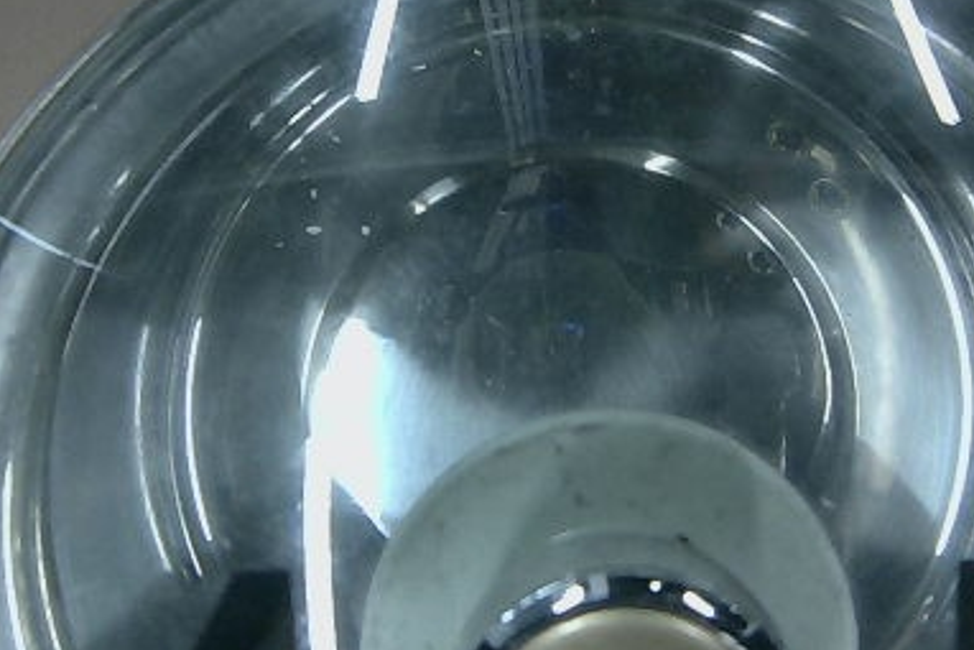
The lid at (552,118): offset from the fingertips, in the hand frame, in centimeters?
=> 0.7 centimetres left, 5.7 centimetres up and 12.5 centimetres forward to reach the lid at (552,118).
